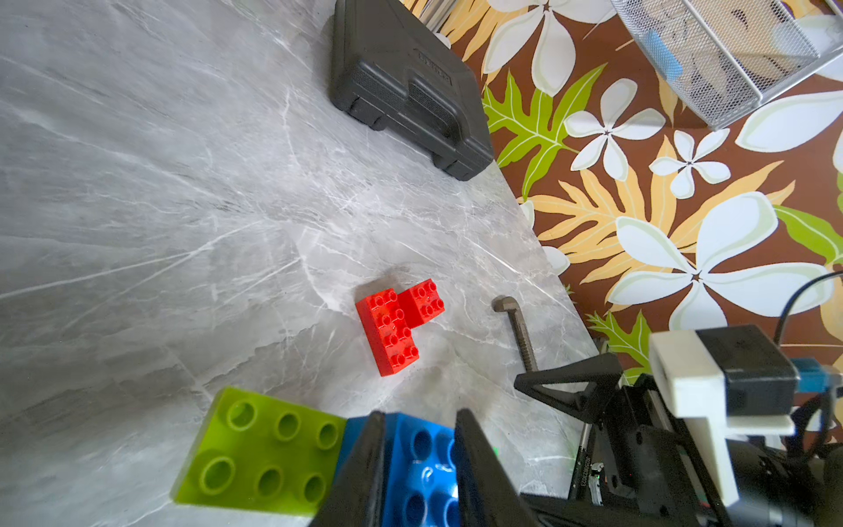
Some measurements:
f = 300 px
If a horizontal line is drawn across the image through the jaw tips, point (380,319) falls above it.
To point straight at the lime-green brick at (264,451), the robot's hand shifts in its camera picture down.
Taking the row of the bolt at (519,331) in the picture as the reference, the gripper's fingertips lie below it.
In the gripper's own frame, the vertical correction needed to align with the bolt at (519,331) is 17.6 cm down.
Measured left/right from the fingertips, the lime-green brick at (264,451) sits 5.3 cm to the left.
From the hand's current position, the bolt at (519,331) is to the right.
